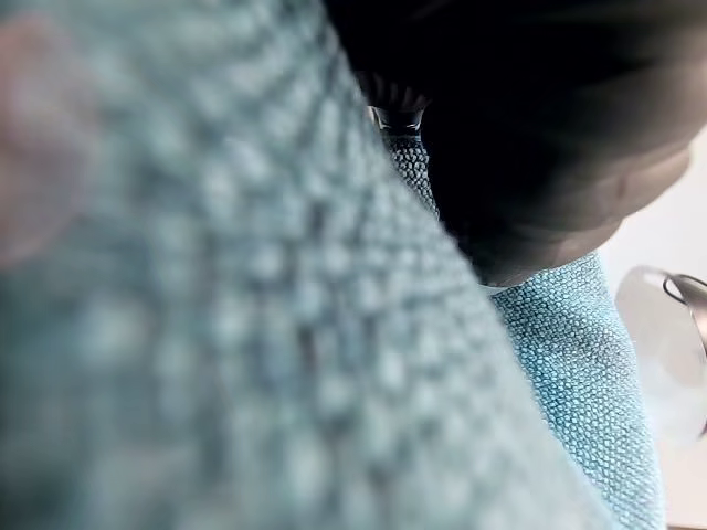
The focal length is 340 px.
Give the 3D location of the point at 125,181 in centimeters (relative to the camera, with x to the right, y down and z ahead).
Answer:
(-3.9, -1.7, 5.7)

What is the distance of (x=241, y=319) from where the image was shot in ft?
0.195

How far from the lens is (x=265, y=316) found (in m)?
0.061

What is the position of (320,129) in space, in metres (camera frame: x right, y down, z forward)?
(-0.009, -0.033, 0.075)

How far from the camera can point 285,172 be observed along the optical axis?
2.76 inches

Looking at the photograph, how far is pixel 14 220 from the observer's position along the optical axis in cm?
5.3

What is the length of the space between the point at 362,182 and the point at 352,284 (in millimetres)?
26

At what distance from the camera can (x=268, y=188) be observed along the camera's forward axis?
0.223 ft

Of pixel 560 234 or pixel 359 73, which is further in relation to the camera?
pixel 560 234

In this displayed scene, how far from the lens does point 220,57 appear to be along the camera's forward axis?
6.5cm

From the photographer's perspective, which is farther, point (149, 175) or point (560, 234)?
point (560, 234)

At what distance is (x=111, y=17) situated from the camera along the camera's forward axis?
0.056m

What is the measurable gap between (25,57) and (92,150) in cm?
1.7

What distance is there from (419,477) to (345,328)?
2.9 centimetres

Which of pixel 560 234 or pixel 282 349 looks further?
pixel 560 234

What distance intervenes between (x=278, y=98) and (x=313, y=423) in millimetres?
63

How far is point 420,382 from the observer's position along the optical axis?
70mm

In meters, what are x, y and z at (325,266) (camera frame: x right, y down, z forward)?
(-0.007, -0.004, 0.071)

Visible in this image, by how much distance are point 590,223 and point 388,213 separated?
0.055m

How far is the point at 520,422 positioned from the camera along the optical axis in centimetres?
8.1
